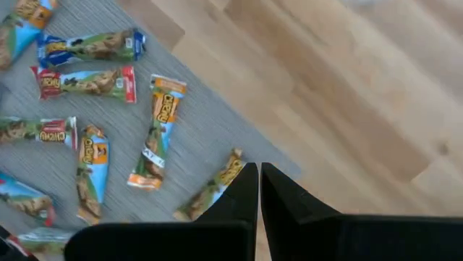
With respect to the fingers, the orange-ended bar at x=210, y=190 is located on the left.
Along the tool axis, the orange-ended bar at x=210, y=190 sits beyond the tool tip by 0.146 m.
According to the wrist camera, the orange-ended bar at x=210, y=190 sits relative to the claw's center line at 0.111 m down.
